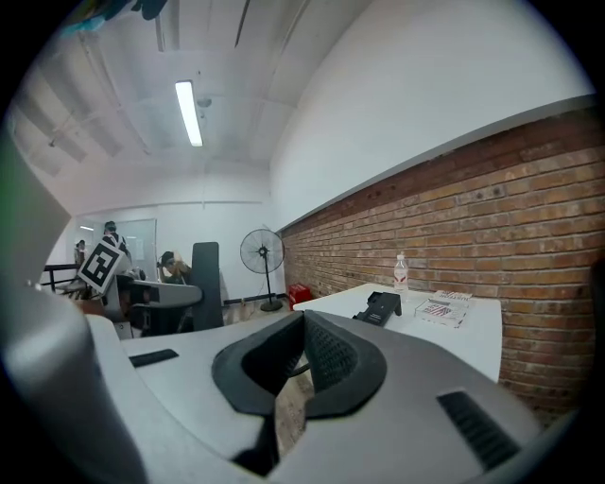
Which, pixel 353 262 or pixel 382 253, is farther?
pixel 353 262

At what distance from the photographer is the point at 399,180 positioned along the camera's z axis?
0.73 m

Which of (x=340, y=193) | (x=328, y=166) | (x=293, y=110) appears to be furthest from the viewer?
(x=293, y=110)

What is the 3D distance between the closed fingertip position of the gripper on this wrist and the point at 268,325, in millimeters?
30

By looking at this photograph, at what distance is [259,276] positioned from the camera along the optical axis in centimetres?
292.7

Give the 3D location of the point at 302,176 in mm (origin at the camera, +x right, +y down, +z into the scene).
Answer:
(-5, -748, 1587)

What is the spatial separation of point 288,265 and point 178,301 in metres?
2.56

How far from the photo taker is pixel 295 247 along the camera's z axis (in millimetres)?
2332

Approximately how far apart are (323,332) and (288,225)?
2228 millimetres

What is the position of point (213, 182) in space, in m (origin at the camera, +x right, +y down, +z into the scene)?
(-1.953, -1.242, 2.675)

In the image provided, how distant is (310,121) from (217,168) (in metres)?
2.44

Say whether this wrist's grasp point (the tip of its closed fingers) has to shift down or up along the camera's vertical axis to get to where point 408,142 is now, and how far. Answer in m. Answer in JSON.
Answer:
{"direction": "up", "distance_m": 0.530}

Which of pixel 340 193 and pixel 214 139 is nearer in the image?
pixel 340 193

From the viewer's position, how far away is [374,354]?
0.05m

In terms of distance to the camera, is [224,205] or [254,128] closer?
[254,128]

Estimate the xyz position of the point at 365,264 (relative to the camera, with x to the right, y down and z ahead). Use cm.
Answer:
(47.1, 18.3, 102.8)

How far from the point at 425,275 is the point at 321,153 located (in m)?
1.25

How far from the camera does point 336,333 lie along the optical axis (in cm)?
7.1

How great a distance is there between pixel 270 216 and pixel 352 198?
230.7cm

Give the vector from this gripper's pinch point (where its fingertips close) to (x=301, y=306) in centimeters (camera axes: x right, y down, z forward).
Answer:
(-0.6, 30.6, 62.2)

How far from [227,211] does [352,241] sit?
8.697 ft

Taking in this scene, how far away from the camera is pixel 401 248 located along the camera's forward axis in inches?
29.95

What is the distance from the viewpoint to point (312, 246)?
1.80 m

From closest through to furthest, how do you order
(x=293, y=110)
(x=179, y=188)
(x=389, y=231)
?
(x=389, y=231) < (x=293, y=110) < (x=179, y=188)

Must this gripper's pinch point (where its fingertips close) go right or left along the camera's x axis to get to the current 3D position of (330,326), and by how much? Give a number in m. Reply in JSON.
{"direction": "right", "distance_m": 0.024}

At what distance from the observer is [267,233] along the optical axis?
2.61 meters

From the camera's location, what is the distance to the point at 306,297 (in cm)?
170.9
